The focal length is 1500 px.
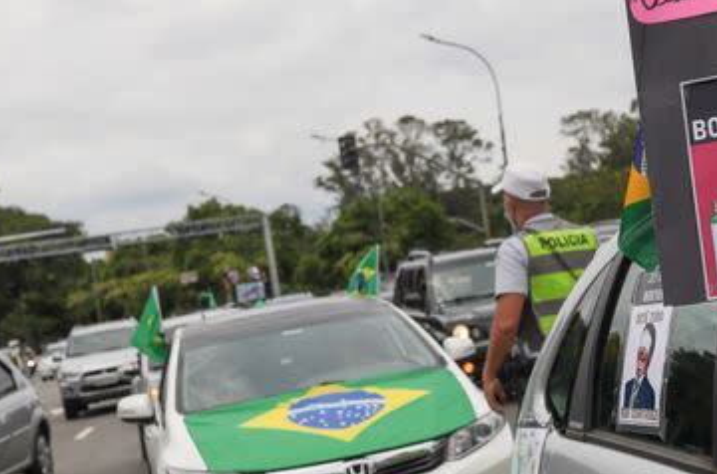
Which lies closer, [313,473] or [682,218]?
[682,218]

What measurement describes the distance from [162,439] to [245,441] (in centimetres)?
70

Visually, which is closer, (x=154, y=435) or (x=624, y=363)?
(x=624, y=363)

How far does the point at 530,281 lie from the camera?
7.36m

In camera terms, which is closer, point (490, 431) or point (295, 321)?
point (490, 431)

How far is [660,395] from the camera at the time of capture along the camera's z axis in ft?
10.1

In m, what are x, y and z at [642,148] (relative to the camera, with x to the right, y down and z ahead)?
(0.51, -0.16, 2.71)

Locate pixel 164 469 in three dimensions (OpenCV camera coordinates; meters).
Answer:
(-0.96, 1.15, 7.49)

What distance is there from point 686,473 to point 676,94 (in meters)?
0.79

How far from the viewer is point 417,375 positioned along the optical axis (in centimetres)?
833

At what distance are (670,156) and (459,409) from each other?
17.4 ft

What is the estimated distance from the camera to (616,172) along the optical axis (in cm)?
7468

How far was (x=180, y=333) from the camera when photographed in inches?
363

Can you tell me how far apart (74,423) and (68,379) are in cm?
95

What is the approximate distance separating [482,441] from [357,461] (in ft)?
2.18

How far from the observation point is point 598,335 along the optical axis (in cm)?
359

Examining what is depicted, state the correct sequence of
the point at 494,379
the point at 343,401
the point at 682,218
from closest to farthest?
the point at 682,218 < the point at 494,379 < the point at 343,401

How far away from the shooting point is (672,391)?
3.03 meters

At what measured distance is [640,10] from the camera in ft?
8.18

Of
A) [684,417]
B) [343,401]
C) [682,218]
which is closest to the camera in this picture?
[682,218]

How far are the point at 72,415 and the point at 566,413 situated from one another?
2463 cm

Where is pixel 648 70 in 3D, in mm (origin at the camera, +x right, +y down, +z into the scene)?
(478, -275, 2466)

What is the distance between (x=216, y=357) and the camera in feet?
28.8
